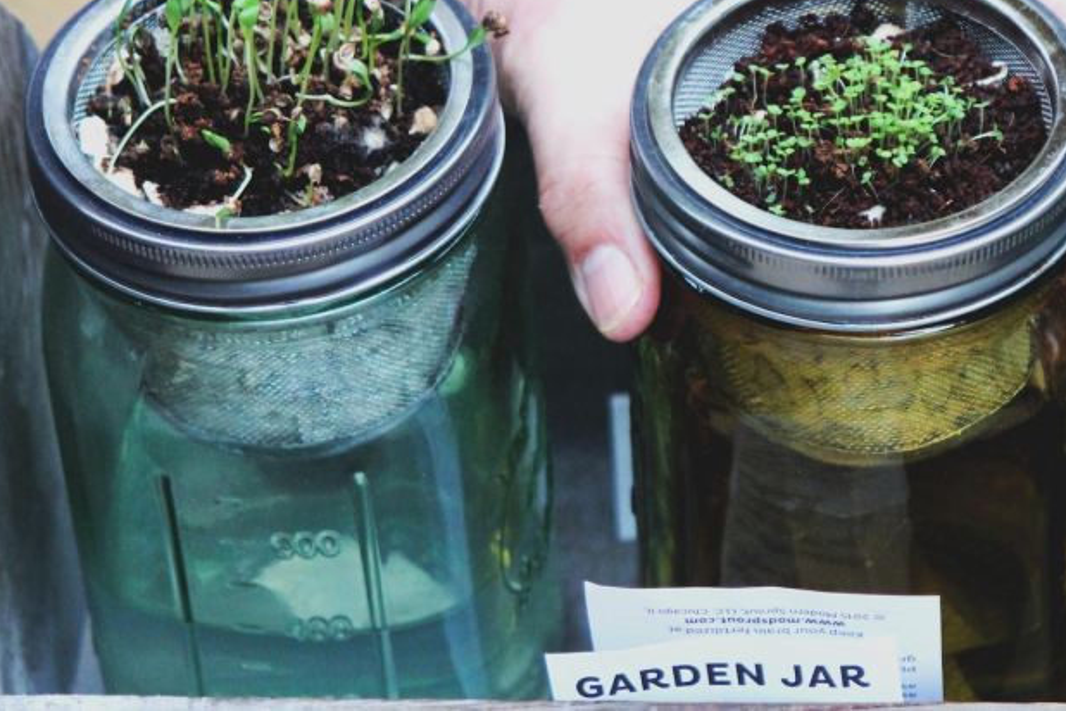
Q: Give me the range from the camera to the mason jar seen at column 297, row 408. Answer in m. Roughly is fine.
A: I'd say 0.62 meters.
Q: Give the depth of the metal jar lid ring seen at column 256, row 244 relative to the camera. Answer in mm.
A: Roughly 588 millimeters.
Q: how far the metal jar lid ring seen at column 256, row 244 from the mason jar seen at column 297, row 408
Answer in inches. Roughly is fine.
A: Roughly 2 inches.
